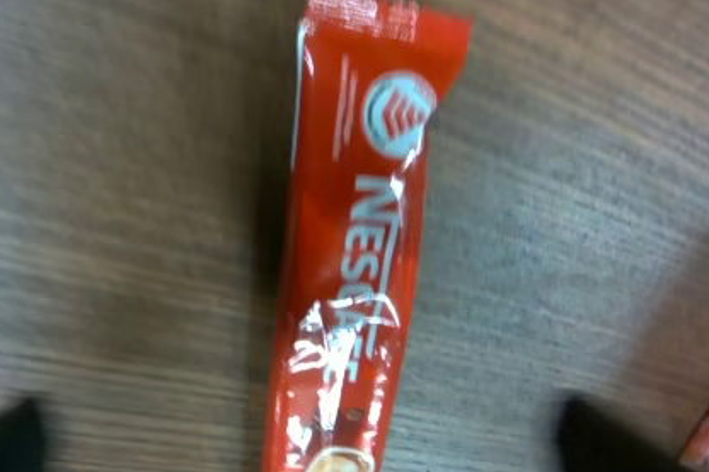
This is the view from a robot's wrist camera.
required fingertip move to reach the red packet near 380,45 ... Right by 0.6 inches, up by 2.3 inches, forward by 1.2 inches
